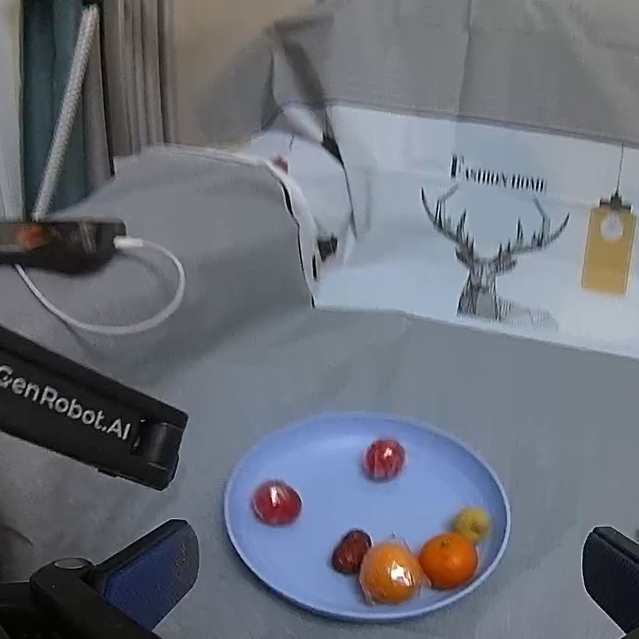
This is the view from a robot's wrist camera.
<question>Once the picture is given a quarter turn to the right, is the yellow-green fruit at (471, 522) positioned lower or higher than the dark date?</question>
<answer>lower</answer>
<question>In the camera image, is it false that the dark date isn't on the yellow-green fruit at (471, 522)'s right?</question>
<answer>no</answer>
